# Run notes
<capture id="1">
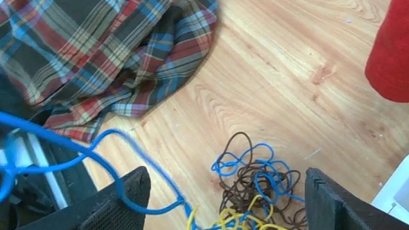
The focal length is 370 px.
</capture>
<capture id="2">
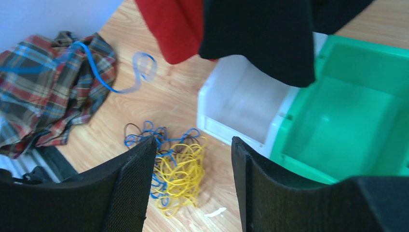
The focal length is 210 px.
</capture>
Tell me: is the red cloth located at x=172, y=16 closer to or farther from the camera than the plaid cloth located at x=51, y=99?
closer
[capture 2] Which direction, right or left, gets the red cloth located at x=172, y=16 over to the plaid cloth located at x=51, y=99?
left
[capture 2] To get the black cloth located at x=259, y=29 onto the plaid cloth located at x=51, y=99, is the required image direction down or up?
down
